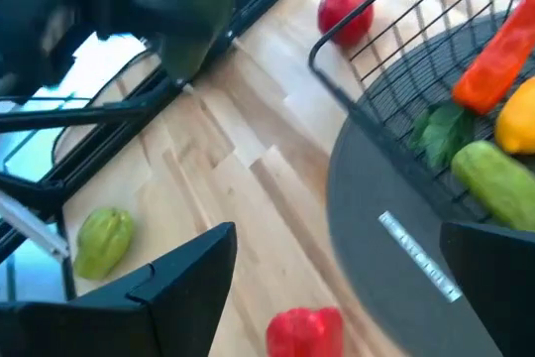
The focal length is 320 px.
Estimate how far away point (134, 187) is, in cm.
49.0
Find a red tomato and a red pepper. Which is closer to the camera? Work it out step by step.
Red tomato: at (356, 30), depth ~ 38.6 cm
Red pepper: at (483, 84), depth ~ 28.0 cm
Comparison: 28.0 < 38.6
Closer: red pepper
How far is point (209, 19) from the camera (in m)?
0.242
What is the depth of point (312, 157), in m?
0.380
